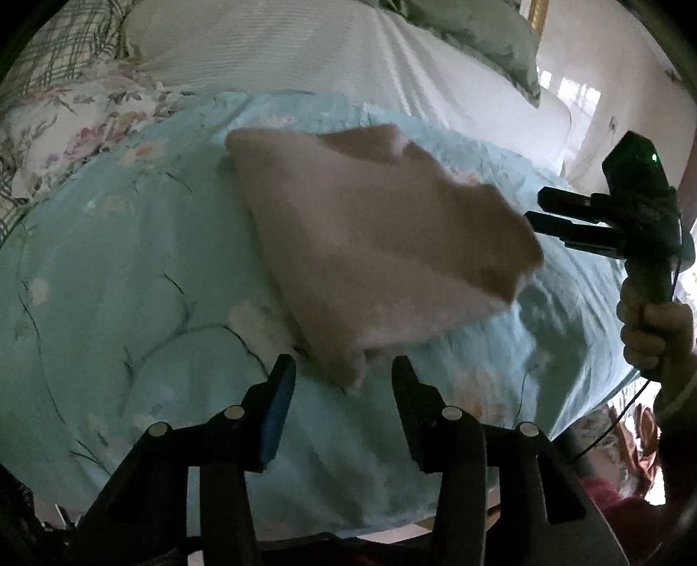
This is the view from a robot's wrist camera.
**Distance from point [175, 358] to the point seen at [374, 257]? Round it.**
My estimate is 14 centimetres.

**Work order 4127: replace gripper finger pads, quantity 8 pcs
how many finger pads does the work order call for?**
8 pcs

**How far is it from point [356, 443] over to point [168, 384]? Round it.**
Somewhere around 11 centimetres.

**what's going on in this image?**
A gripper's two black jaws point at a pinkish-brown piece of cloth on a bed, while a hand at the right holds another black gripper device.

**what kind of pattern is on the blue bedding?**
It has a print of pale flowers and dark, thin branches.

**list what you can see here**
A bed with blue bedding, a pinkish-brown cloth, pillows, black gripper jaws, and a hand holding a black device with a cable.

